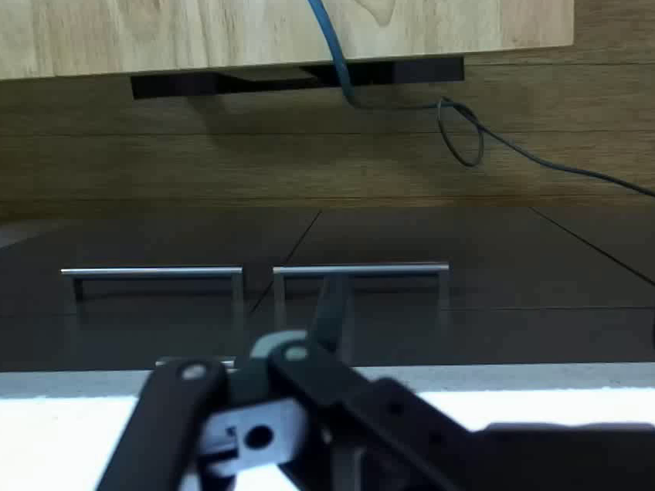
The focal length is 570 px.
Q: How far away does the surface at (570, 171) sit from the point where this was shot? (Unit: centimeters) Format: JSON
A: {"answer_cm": 116.6}
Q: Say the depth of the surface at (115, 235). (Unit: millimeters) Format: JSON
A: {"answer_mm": 910}
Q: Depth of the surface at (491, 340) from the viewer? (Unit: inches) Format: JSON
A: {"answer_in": 16.4}
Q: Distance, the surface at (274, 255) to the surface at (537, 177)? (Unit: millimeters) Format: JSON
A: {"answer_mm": 715}
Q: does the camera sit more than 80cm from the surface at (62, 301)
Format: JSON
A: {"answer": false}
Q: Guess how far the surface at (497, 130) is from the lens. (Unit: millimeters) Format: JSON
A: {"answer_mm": 1178}
